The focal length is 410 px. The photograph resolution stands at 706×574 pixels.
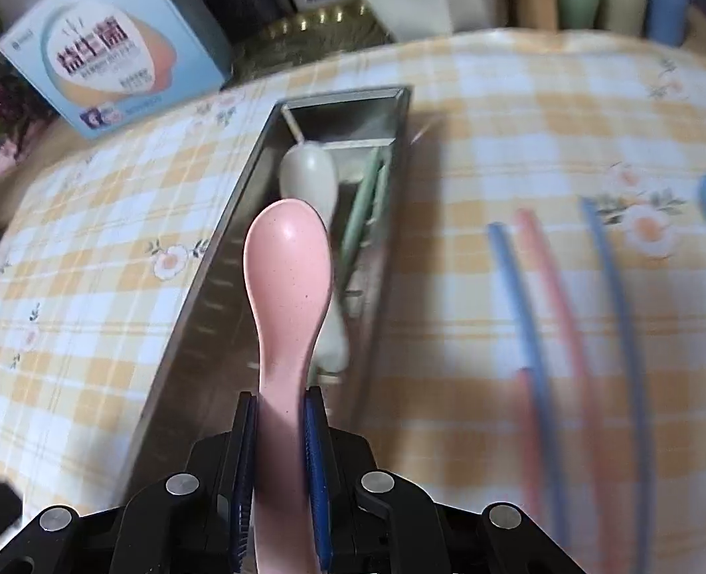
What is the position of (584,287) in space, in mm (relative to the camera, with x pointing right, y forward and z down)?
(118, 183, -1)

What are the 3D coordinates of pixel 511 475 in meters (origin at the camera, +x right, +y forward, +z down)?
(0.070, 0.151, 0.077)

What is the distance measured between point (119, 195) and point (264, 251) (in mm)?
274

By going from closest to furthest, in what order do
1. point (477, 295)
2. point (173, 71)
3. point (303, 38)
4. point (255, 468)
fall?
point (255, 468) < point (477, 295) < point (173, 71) < point (303, 38)

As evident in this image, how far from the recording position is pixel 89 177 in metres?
0.39

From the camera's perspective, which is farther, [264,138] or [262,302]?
[264,138]

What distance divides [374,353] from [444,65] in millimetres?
241

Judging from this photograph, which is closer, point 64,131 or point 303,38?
point 303,38

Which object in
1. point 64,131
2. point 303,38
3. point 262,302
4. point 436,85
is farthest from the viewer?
point 64,131

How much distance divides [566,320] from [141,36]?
0.51m

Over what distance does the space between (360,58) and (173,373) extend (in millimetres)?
309

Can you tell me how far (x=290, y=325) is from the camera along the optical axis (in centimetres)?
13.8

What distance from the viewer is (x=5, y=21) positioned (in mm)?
512

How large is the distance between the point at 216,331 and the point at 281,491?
0.12 m

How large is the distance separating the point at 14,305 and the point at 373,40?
48.7 cm

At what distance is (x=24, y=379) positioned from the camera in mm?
257

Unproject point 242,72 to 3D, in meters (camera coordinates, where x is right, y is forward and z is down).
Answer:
(-0.125, 0.446, -0.267)

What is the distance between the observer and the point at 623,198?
0.661 feet

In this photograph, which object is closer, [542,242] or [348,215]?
[542,242]

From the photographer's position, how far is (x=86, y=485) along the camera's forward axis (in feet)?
0.64

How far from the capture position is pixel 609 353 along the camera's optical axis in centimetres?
16.4

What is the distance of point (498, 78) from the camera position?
0.27 meters

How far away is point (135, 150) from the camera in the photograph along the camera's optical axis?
1.249 ft
